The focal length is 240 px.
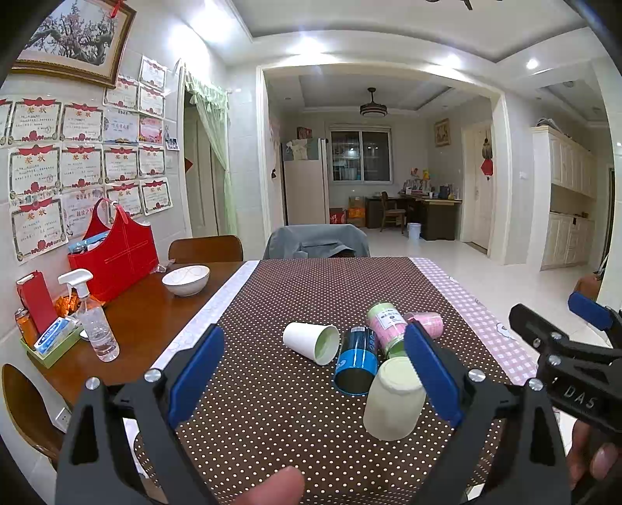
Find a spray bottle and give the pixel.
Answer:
[93,318]

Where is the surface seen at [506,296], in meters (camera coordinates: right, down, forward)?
(1.947, 0.363, 1.805)

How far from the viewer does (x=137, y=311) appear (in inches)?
22.69

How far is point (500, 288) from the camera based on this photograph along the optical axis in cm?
196.6

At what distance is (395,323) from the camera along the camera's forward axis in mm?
398

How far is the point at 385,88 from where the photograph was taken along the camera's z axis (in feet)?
10.042

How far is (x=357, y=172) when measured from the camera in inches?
191.94

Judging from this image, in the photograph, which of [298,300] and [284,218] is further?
[284,218]

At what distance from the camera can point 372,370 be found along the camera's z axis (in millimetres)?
312

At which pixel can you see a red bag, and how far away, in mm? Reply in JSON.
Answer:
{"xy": [115, 256], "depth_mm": 673}

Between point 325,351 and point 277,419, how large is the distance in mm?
162

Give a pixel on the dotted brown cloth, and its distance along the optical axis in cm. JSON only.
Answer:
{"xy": [272, 408], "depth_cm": 30.4}

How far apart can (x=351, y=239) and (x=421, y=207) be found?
3.413 metres

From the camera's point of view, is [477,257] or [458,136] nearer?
[477,257]

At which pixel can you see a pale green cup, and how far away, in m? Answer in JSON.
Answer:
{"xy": [393, 400], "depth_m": 0.222}

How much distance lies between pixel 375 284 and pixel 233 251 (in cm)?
70.8

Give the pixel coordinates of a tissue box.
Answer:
(55,338)

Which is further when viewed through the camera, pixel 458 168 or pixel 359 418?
pixel 458 168

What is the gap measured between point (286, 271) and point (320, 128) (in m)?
4.594

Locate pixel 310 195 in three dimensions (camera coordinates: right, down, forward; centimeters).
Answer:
(-3.8, -109.3, 396.3)

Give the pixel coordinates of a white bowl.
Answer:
[186,279]

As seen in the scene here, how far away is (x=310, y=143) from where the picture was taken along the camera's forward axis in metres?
3.658

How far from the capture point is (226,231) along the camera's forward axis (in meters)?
2.483
